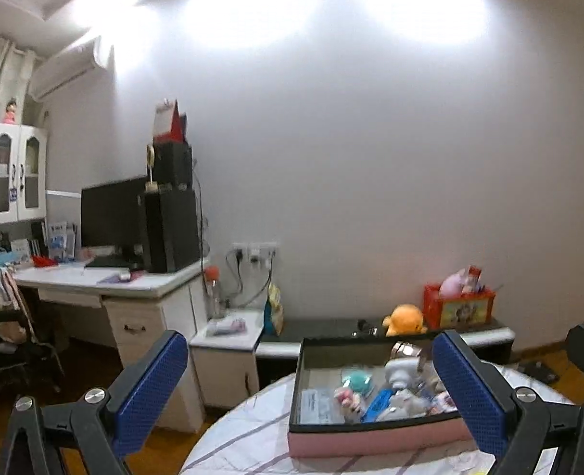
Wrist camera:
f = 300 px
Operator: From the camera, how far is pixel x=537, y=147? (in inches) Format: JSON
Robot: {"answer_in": 48.0}
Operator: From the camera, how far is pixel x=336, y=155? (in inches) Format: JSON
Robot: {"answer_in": 54.4}
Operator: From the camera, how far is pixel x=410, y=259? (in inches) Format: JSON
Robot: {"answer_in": 54.9}
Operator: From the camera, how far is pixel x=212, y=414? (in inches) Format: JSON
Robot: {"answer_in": 48.4}
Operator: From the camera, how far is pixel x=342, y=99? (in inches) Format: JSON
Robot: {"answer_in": 52.9}
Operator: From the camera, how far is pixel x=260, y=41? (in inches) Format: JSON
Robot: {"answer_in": 53.2}
